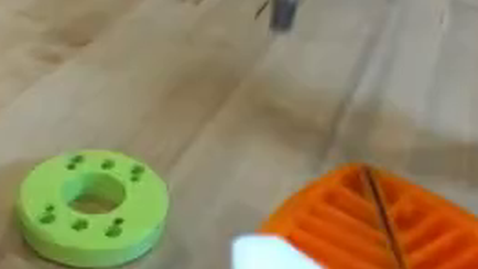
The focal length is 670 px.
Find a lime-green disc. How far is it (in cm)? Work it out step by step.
Pixel: (94, 200)
Opposite edges: (17, 209), (167, 209)
Size in pixels = 167 − 17 = 150 px
True size ≈ 8.5 cm
Depth = focal length × true size / size in pixels = 670 × 8.5 / 150 = 38.0 cm
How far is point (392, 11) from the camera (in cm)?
71.8
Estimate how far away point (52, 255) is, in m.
0.368
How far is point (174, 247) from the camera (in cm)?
39.3
